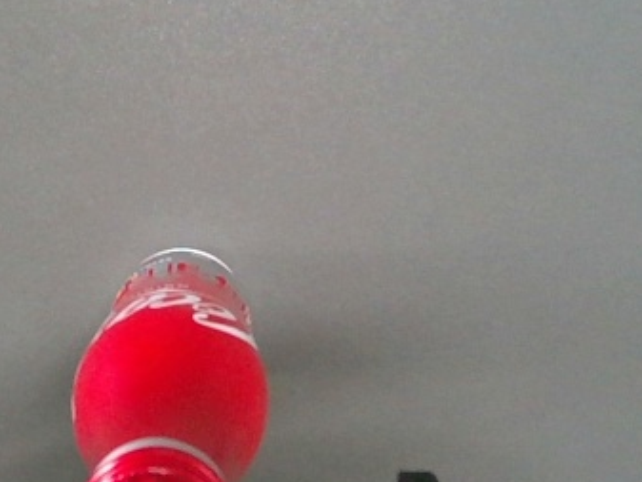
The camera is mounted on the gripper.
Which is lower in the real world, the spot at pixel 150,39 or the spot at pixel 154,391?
The spot at pixel 150,39.

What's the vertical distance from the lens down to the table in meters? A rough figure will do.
0.29m.

